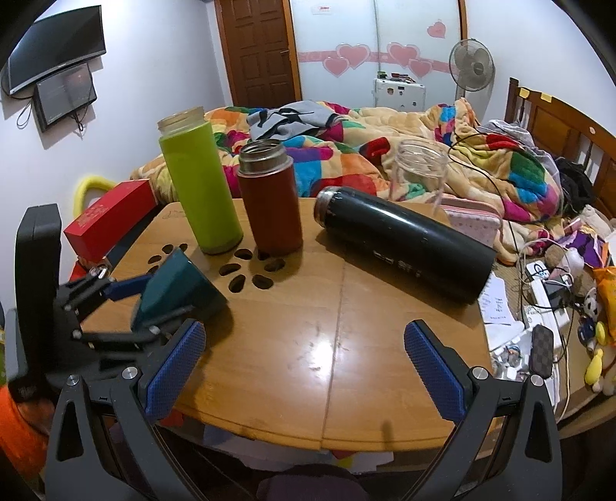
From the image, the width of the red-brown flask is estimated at 55 millimeters.
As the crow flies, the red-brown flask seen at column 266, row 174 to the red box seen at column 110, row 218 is 501 millimeters.
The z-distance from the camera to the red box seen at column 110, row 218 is 441 millimeters.
